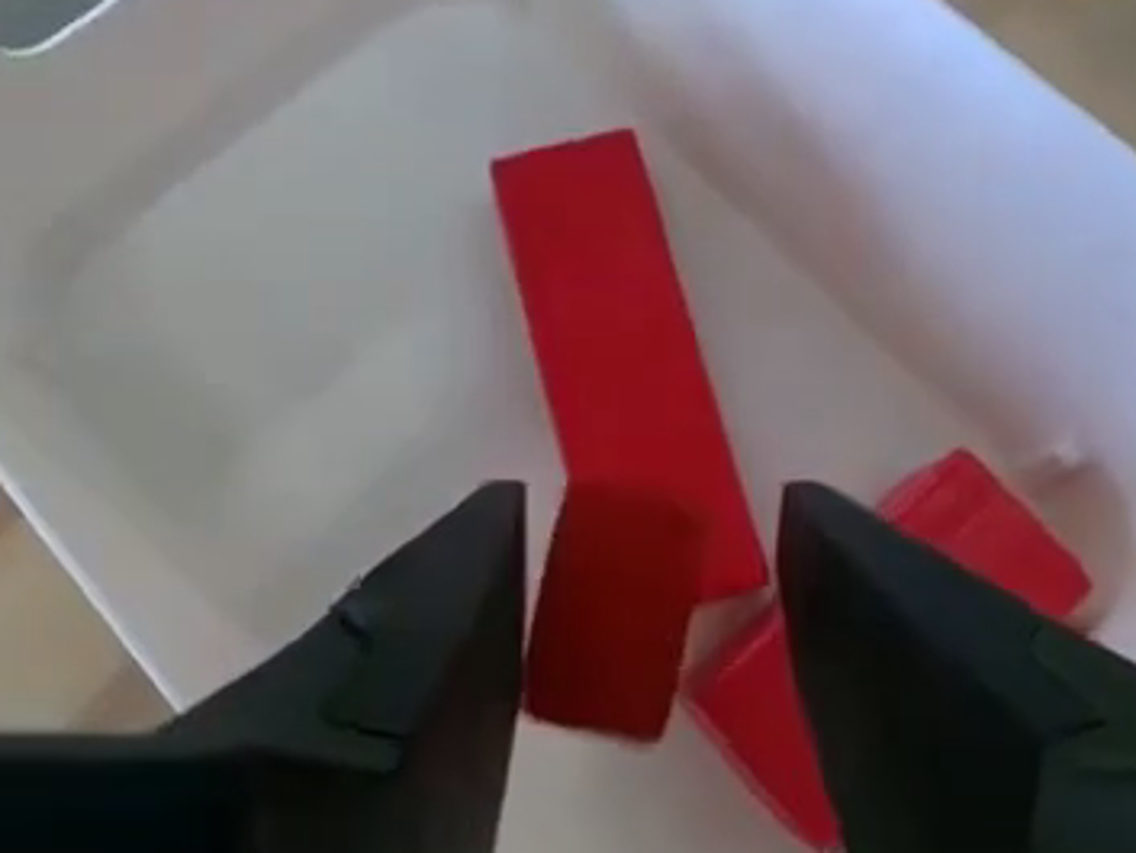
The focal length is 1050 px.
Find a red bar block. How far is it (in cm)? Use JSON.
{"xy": [606, 307], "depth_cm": 19.5}
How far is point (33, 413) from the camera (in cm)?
18.7
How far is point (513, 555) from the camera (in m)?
0.09
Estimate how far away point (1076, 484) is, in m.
0.18
